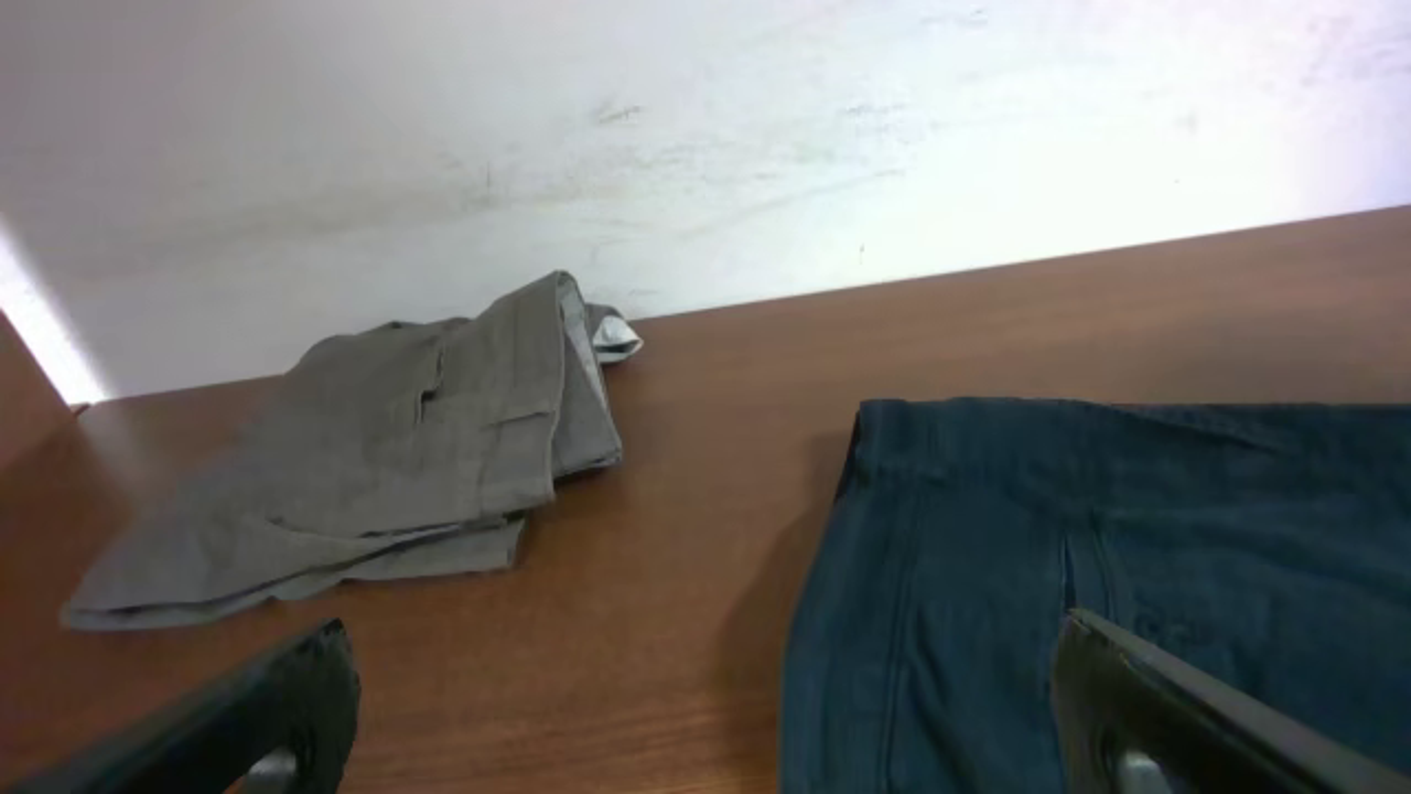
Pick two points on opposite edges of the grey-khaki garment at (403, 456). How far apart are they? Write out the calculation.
True size ≈ 28.9 cm
Edge pixels: (116, 540), (607, 398)
Size in the image = √((607 − 116)² + (540 − 398)²) = 511 px
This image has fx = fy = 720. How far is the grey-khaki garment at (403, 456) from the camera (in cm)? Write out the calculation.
Depth = focal length × true size / size in the image = 720 × 28.9 / 511 = 40.7 cm
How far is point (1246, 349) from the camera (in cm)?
45.1
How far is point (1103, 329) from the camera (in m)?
0.500
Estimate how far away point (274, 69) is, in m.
0.524
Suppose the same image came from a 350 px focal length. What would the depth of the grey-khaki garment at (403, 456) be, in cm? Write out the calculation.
Depth = focal length × true size / size in the image = 350 × 28.9 / 511 = 19.8 cm
